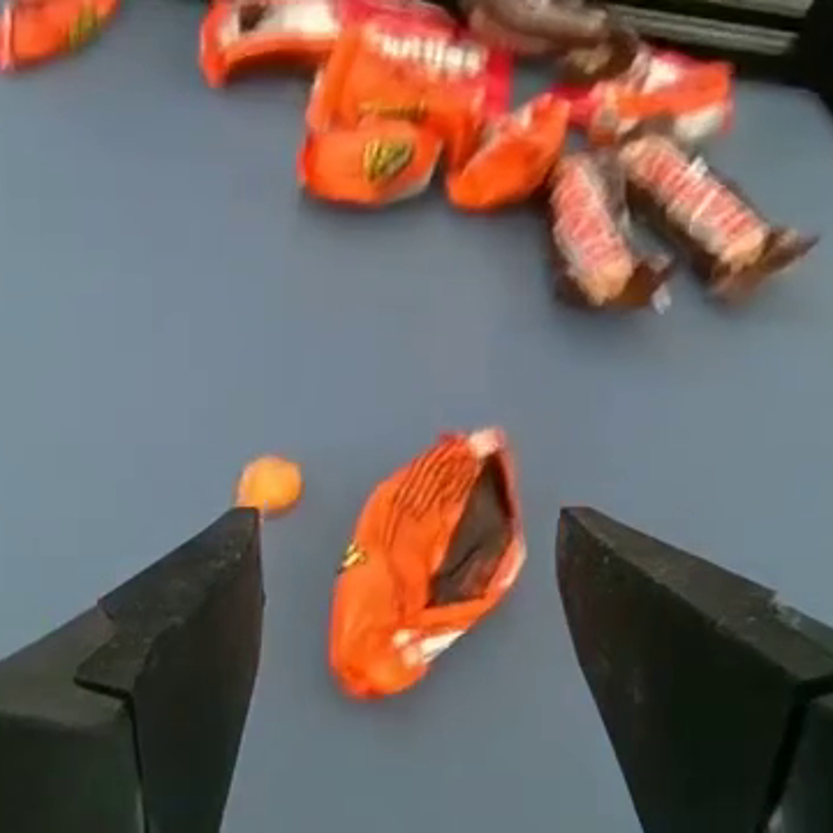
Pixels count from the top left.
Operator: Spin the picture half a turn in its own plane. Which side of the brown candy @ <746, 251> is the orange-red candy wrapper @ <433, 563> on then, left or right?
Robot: right
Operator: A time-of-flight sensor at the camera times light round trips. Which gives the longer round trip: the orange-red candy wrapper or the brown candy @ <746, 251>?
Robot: the brown candy
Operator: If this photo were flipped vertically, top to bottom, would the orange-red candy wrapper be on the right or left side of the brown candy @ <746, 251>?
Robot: left
